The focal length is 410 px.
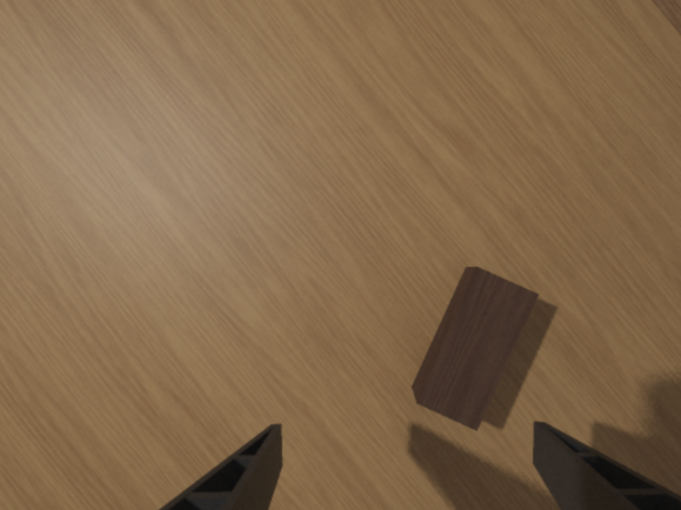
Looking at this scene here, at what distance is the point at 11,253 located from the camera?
20.4 cm

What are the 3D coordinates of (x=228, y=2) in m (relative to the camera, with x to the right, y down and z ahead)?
(-0.051, -0.117, 0.199)

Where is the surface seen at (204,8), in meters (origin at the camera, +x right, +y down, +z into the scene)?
(-0.062, -0.114, 0.200)

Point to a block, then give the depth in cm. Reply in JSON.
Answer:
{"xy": [473, 346], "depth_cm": 16.1}

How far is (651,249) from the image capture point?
0.587 ft

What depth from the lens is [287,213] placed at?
0.635 feet

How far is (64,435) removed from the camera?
0.199 m

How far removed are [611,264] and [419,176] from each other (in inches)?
3.80

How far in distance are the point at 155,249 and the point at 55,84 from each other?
0.297 ft

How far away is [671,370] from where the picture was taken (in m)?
0.176

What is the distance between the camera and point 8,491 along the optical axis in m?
0.201

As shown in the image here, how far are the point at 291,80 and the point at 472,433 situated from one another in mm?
183

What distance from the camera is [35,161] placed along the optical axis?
20.4 cm

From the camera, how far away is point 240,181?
196 millimetres
